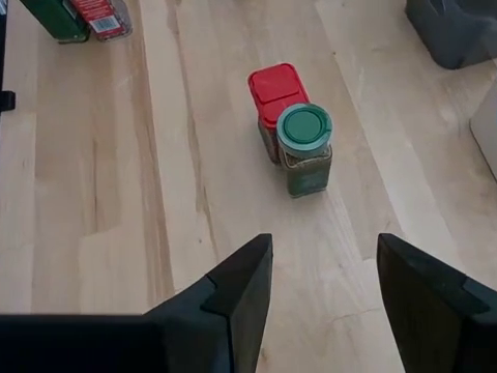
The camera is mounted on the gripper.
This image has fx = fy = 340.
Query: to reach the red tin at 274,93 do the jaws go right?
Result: no
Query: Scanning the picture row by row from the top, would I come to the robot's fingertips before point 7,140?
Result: no
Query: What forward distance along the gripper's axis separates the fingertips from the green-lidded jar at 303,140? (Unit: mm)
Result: ~164 mm
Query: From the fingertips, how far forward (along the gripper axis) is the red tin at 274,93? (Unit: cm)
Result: ~22.5 cm
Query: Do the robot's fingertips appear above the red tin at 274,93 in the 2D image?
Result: no
